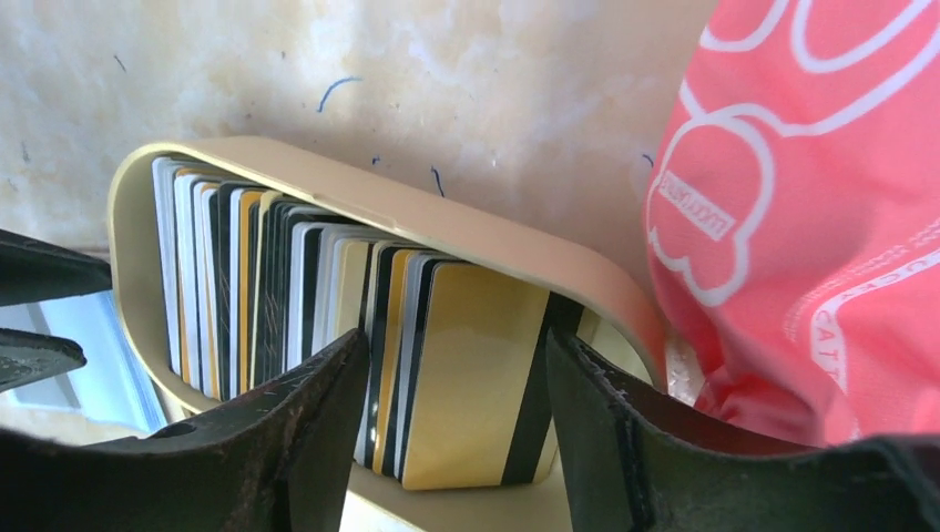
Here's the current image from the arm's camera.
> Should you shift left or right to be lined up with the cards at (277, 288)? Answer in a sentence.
Horizontally, the cards at (277, 288) are offset from the gripper to the left.
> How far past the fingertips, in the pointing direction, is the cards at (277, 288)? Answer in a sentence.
The fingertips would draw even with the cards at (277, 288) after a forward move of 1.1 centimeters.
